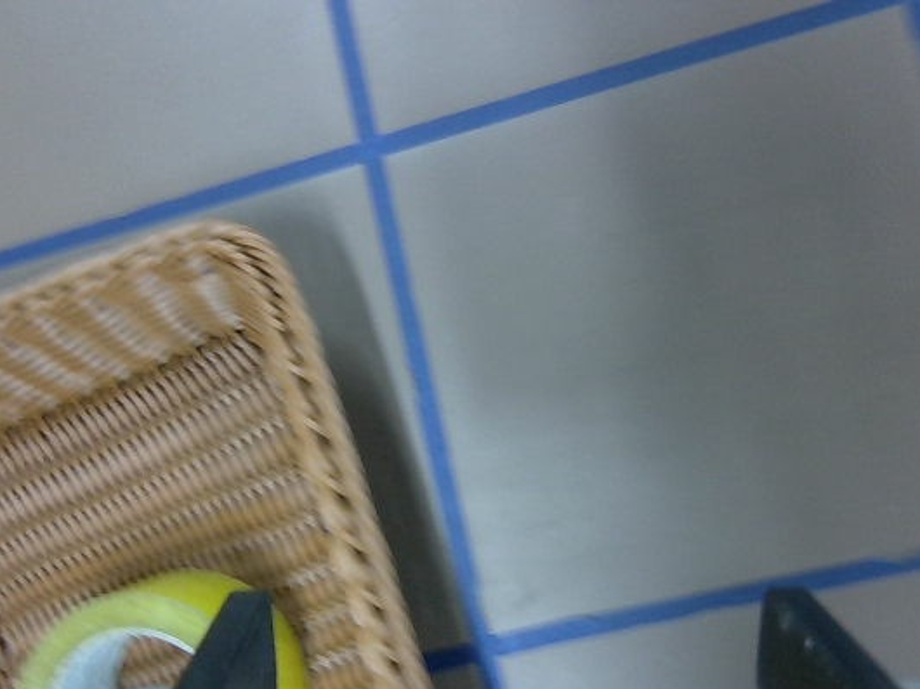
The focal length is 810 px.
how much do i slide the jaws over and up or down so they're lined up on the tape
Left: 17.9 cm, down: 10.8 cm.

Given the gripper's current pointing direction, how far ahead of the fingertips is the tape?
Around 16.1 cm.

